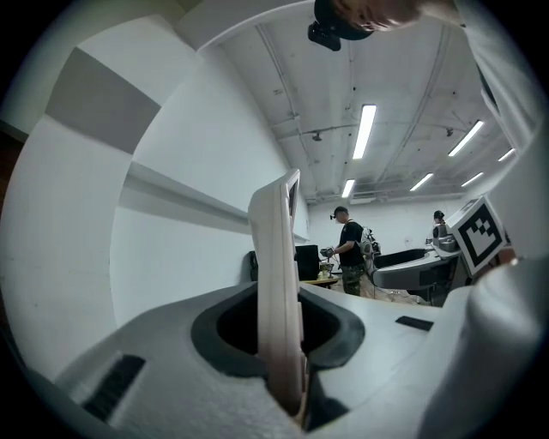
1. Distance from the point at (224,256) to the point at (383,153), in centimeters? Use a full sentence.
As the crow flies, the point at (383,153) to the point at (224,256) is 433.2 centimeters.
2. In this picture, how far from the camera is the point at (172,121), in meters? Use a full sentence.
From the lens, the point at (172,121) is about 0.451 meters away.
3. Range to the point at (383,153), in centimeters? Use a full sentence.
The camera sees the point at (383,153) at a depth of 273.4 centimeters.
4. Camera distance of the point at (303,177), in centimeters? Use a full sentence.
The estimated depth of the point at (303,177) from the camera is 367.2 centimeters.
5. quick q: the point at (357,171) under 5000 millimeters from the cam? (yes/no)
Yes
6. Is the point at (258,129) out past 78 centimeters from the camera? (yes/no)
Yes
